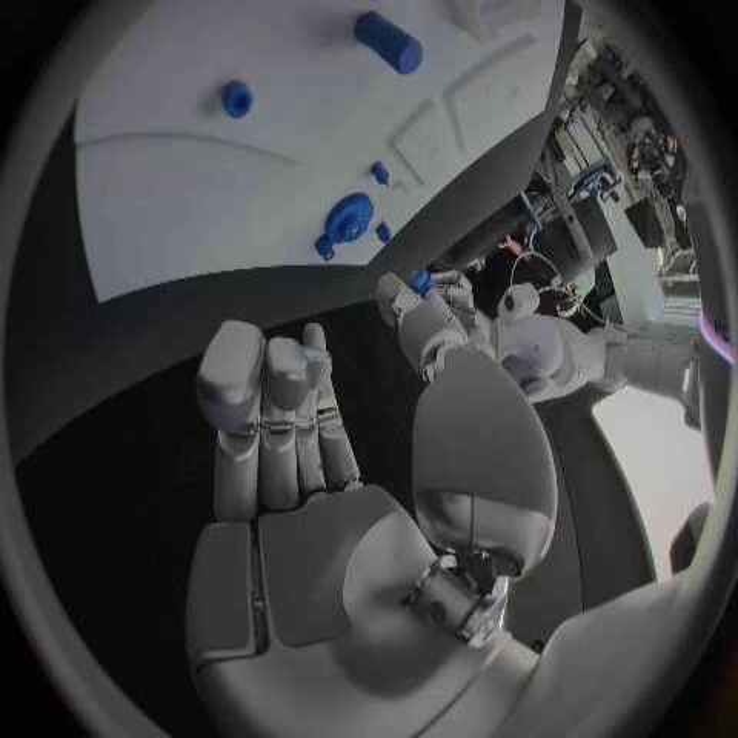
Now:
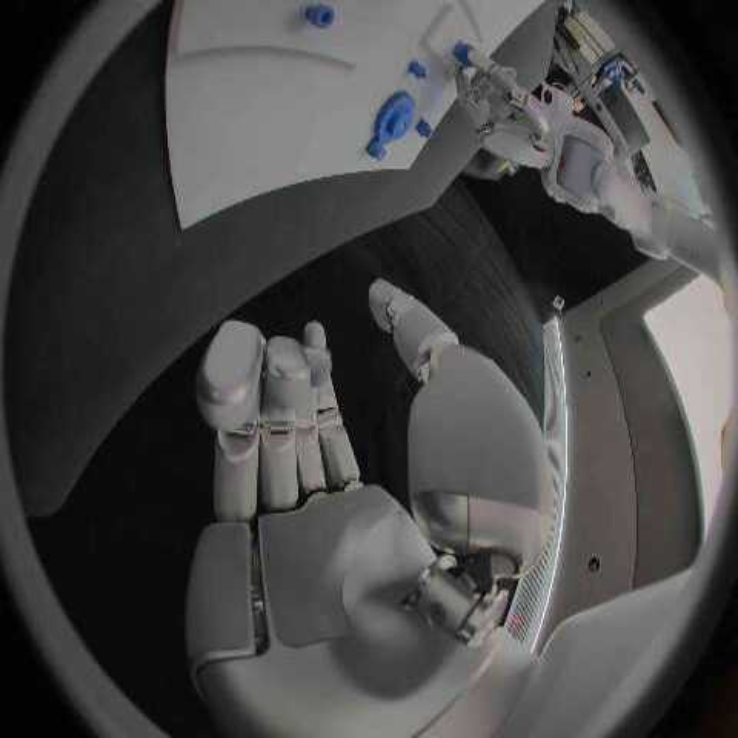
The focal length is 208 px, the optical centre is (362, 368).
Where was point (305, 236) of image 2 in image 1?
[245, 314]
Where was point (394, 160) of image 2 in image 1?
[347, 258]
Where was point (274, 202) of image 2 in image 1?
[207, 284]
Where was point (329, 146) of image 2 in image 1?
[271, 240]
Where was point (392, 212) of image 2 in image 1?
[349, 299]
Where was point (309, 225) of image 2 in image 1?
[250, 306]
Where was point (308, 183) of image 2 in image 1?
[247, 270]
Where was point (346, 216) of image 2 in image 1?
[294, 300]
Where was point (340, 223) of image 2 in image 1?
[287, 306]
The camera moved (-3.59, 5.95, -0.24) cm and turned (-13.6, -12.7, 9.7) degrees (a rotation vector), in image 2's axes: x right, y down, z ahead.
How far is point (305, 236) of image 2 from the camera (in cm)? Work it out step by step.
Match in image 1: (245, 314)
Lens distortion: too large to triangulate
Depth by eye ≈ 29.4 cm
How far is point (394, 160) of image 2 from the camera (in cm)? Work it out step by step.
Match in image 1: (347, 258)
Lens distortion: too large to triangulate
Depth by eye ≈ 27.9 cm
